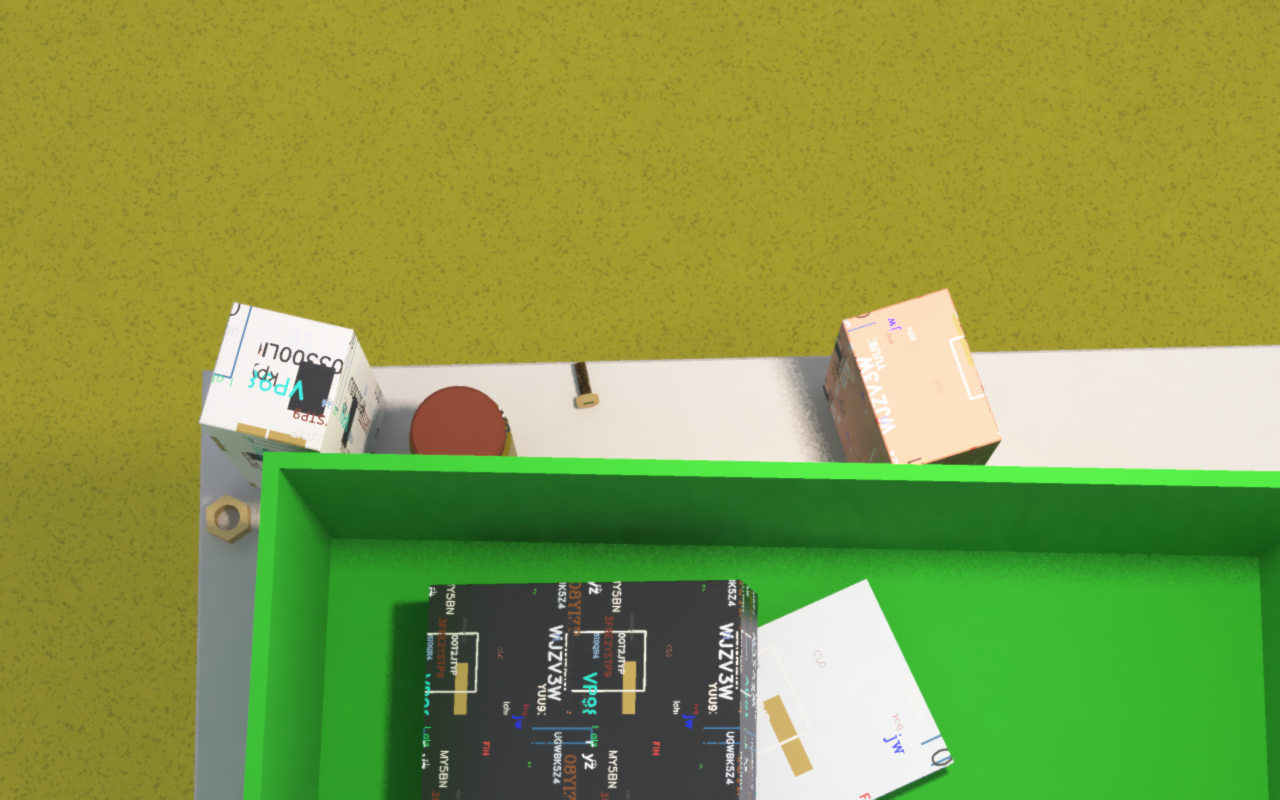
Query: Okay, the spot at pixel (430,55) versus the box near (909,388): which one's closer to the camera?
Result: the box near (909,388)
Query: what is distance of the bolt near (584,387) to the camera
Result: 1.51m
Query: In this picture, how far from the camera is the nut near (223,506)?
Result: 1.50m
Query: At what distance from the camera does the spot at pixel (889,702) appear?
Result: 1.45m
